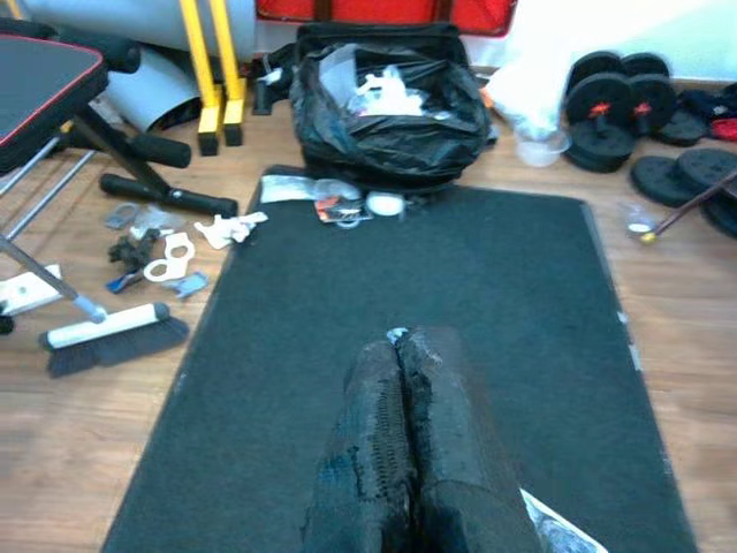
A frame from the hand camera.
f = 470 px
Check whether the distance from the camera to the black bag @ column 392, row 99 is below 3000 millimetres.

Yes

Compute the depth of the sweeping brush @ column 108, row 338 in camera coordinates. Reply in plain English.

The depth of the sweeping brush @ column 108, row 338 is 877 millimetres.

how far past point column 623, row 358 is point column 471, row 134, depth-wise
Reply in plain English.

Point column 471, row 134 is more remote from the camera than point column 623, row 358 by 157 millimetres.

